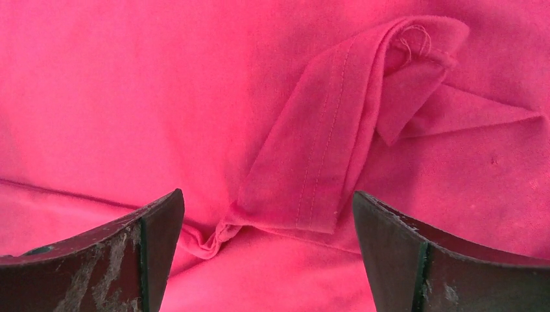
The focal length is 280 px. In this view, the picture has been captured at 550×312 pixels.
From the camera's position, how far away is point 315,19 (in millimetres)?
149

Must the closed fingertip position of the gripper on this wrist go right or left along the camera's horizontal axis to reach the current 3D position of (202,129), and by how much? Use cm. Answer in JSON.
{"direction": "left", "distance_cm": 4.4}

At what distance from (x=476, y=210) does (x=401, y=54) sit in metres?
0.087

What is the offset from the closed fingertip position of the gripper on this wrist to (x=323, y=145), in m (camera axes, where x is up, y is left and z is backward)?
(0.027, -0.031, -0.006)

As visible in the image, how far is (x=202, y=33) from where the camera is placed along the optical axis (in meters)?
0.171

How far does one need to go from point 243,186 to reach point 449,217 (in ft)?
0.376

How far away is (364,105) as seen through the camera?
0.465 ft

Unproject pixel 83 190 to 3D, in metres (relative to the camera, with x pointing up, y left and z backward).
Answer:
(-0.027, 0.158, -0.229)

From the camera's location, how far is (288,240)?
17.8cm

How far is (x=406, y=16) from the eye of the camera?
0.134 m

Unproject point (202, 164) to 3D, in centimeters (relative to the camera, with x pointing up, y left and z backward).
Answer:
(-0.5, 4.9, -18.8)

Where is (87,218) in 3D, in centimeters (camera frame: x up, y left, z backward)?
(-5.1, 15.8, -23.4)

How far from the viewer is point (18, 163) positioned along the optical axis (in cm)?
24.9

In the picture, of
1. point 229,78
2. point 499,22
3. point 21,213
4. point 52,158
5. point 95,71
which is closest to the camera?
point 499,22

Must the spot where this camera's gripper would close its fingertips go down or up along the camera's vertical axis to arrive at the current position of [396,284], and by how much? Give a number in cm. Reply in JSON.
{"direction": "down", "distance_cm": 2.4}

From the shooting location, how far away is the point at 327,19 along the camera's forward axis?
0.147 metres

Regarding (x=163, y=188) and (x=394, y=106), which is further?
(x=163, y=188)

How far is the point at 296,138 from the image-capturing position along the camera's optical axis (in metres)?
0.158

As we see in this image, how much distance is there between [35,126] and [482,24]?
1.037 ft

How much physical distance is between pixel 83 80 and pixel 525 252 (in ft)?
0.967

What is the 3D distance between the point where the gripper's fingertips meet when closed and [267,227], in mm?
32

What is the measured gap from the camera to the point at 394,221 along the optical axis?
101mm

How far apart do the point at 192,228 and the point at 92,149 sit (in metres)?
0.103

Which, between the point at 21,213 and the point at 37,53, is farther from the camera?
the point at 21,213

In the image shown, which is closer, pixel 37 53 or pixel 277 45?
pixel 277 45

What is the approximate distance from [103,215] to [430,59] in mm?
252

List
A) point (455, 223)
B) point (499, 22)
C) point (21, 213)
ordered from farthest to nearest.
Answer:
point (21, 213) → point (455, 223) → point (499, 22)
